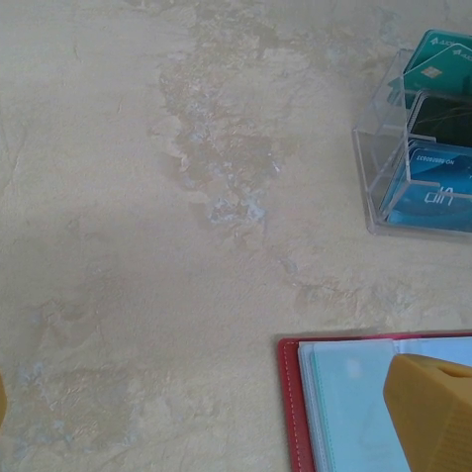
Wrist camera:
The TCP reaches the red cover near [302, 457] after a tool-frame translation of 6.2 cm to the right, 13.1 cm down and 6.7 cm forward.
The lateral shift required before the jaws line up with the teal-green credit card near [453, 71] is 17.7 cm to the right.
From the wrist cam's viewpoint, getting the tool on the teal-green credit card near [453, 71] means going up.
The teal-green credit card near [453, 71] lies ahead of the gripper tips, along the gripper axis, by 21.1 cm.
